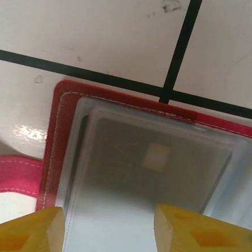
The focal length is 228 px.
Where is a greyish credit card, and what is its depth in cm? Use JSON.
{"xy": [150, 167], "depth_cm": 9.3}
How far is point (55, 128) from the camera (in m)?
0.098
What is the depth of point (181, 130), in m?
0.088
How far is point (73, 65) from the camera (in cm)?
9.0
